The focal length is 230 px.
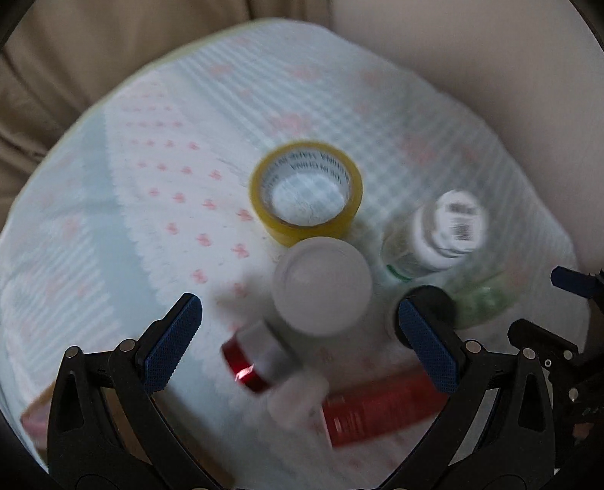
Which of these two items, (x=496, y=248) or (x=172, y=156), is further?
(x=172, y=156)

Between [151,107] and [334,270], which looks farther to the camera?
[151,107]

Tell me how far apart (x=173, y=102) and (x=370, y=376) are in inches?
18.12

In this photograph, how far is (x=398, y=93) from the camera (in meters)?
0.290

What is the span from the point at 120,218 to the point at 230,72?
29.9 cm

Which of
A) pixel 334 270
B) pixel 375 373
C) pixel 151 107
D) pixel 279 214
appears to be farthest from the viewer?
pixel 151 107

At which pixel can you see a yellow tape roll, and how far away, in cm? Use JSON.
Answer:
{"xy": [306, 197], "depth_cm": 23.5}

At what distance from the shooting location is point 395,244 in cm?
17.8

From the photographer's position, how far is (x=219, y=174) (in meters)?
0.245

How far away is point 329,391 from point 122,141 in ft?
1.461

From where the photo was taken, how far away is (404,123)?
0.267 m

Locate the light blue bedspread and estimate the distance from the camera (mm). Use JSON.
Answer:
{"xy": [111, 211], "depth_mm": 232}

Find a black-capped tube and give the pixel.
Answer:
(430, 301)

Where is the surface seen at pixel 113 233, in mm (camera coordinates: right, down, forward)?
(-235, -10, 223)

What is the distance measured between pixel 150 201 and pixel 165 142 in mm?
94

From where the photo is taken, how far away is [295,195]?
0.771ft

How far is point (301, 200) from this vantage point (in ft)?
0.766

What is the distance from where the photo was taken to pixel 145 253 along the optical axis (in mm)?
216

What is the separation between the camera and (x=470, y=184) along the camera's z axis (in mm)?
237

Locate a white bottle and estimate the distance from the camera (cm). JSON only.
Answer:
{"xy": [442, 233], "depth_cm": 12.2}

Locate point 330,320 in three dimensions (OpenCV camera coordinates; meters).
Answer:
(0.017, 0.045, 0.134)

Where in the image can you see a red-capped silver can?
(256, 358)

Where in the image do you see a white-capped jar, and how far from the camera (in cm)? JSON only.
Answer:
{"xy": [321, 286], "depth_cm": 14.1}
